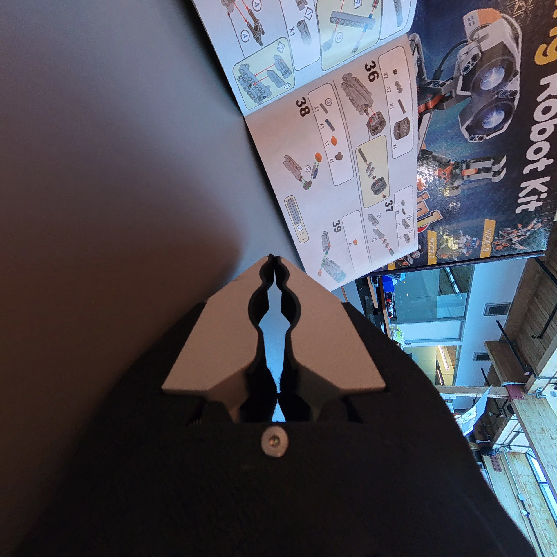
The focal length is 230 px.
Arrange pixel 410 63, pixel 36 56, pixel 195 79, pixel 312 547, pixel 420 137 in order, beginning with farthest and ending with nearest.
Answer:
1. pixel 420 137
2. pixel 410 63
3. pixel 195 79
4. pixel 36 56
5. pixel 312 547

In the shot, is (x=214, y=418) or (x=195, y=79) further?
(x=195, y=79)

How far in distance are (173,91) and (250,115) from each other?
0.249 ft

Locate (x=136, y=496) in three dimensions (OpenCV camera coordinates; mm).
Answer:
(-26, 40, 43)

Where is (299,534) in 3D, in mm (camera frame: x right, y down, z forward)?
(3, 42, 39)

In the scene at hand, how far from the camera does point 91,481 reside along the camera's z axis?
0.048m

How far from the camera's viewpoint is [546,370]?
3.747 m

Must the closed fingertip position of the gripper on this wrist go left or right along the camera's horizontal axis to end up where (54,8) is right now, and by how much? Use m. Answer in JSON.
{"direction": "left", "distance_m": 0.067}

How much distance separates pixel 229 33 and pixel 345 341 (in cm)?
17.4

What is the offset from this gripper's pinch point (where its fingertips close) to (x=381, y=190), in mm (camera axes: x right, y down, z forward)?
(94, -66, 57)

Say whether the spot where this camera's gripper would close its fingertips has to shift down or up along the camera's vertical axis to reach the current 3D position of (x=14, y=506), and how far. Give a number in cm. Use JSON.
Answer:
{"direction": "down", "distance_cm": 6.2}

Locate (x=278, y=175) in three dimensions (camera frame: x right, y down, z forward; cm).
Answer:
(0.0, -8.3, 18.8)

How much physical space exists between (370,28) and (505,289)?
19.470 ft

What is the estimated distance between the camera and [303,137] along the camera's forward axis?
17.8 centimetres

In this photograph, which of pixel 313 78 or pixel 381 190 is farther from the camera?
pixel 381 190

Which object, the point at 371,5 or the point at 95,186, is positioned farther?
the point at 371,5

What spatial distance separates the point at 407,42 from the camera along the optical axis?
6.28 inches

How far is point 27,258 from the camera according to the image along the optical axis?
0.057m

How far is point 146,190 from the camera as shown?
3.58 inches

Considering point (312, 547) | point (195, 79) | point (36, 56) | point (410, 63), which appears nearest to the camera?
point (312, 547)

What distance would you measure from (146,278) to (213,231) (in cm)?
4.8

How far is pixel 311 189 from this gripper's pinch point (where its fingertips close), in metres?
0.082

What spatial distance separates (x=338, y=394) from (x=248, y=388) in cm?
2.7

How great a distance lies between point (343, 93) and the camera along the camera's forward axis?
0.169 meters

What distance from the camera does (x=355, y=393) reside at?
2.50 inches

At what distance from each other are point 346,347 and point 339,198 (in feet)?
0.535

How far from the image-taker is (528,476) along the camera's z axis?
15.508 ft
